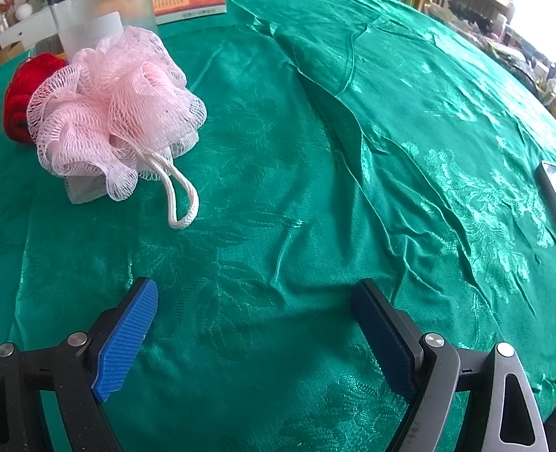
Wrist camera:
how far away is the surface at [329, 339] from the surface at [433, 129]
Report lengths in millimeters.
176 mm

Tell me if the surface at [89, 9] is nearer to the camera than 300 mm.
yes

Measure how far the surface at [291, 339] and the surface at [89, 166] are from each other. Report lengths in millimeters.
108 mm

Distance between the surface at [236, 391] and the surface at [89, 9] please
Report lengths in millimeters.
234 mm

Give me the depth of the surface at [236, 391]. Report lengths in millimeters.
94 mm

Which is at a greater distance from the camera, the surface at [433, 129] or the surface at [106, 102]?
the surface at [433, 129]

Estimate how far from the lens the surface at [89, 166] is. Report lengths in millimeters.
93 mm

